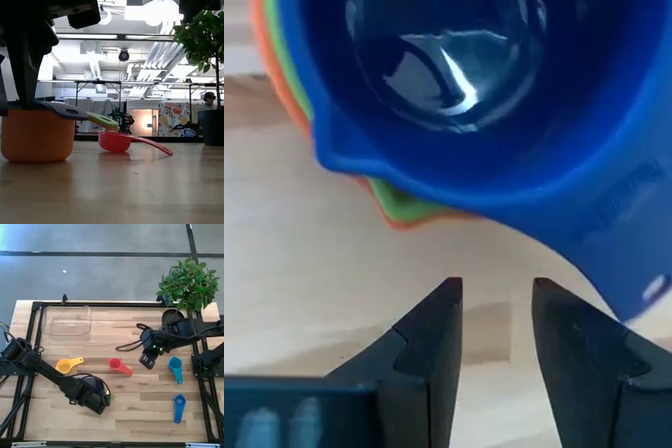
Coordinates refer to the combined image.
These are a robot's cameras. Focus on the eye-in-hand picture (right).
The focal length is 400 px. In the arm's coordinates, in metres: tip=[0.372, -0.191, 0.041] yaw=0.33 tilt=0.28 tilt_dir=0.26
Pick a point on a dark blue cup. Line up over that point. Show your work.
Dark blue cup: pixel (488, 101)
Spot straight below the gripper: (456, 231)
Offset right in the picture ~ 0.007 m
Offset up in the picture ~ 0.048 m
Picture right, in the arm's axes = (cos(yaw), sin(yaw)) = (cos(0.33), sin(0.33)) = (0.946, 0.324)
Picture up, in the arm's axes = (-sin(yaw), cos(yaw)) = (-0.324, 0.946)
Move = offset right * picture right + offset up * picture up = 0.007 * (0.946, 0.324) + 0.048 * (-0.324, 0.946) = (-0.009, 0.048) m
Goal = tip + move = (0.372, -0.191) + (-0.009, 0.048) = (0.363, -0.143) m
Length of the move = sqrt((-0.009)**2 + 0.048**2) = 0.049 m
Lined up before the move (within 0.02 m)? 0.049 >= 0.02, so no
